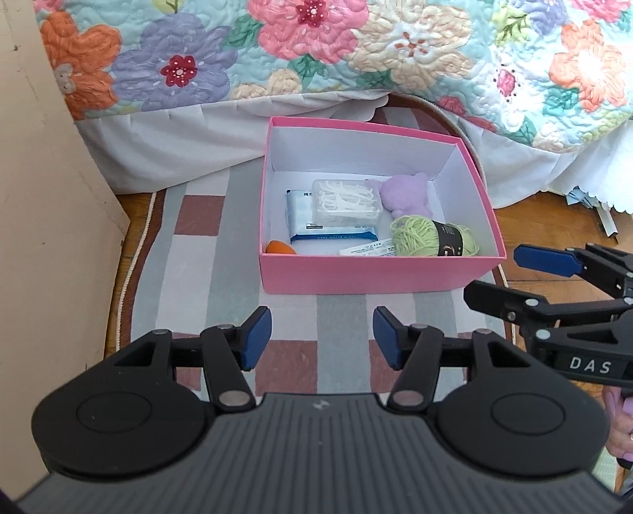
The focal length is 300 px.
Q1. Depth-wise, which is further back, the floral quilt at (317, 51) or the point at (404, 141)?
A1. The point at (404, 141), I'd say.

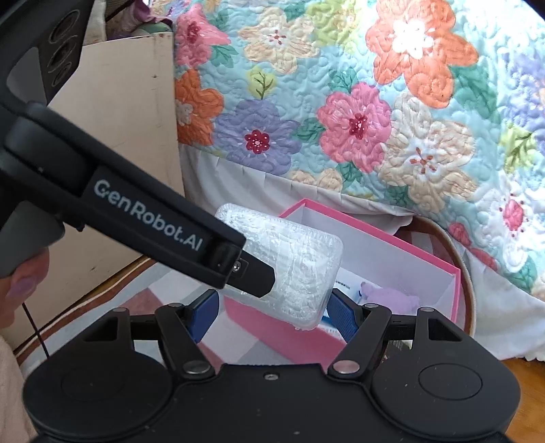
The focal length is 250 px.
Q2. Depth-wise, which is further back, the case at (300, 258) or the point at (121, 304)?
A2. The point at (121, 304), I'd say.

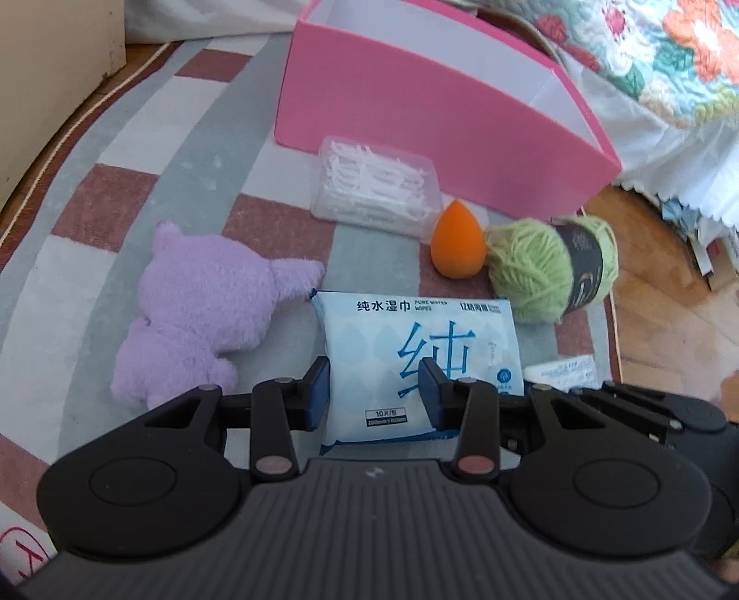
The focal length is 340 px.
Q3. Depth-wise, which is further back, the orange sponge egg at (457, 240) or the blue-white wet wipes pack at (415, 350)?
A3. The orange sponge egg, I'd say.

